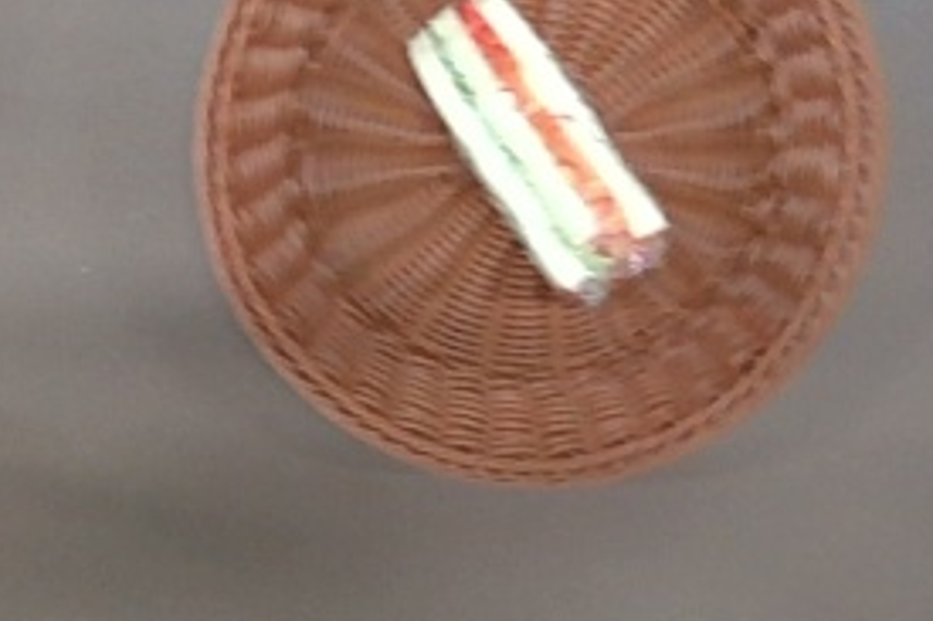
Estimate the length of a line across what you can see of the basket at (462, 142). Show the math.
Real size ≈ 29.0 cm
Edges: (198, 142), (883, 142)
Size in the image = 883 - 198 = 685 px
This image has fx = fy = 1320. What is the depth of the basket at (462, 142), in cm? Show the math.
Distance from the camera = focal length * real size / size in the image = 1320 * 29.0 / 685 = 55.9 cm
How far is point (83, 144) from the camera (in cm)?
62.2
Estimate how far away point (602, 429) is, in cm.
60.3
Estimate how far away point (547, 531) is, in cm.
65.7
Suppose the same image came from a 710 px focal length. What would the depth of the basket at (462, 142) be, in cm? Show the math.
Distance from the camera = focal length * real size / size in the image = 710 * 29.0 / 685 = 30.1 cm
